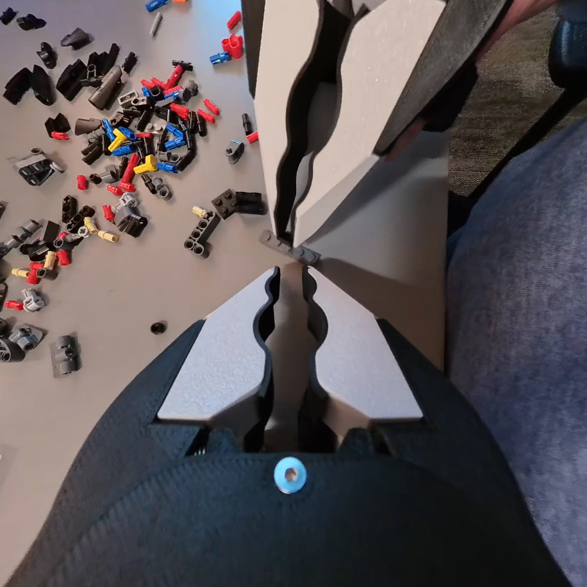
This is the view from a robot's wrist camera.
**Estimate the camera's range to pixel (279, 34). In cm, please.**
9.8cm

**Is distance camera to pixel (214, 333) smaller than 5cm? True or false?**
False

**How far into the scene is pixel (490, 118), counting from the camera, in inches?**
39.2in

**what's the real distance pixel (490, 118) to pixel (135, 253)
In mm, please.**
1348mm

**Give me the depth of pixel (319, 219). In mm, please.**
129mm

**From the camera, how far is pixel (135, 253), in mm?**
179mm

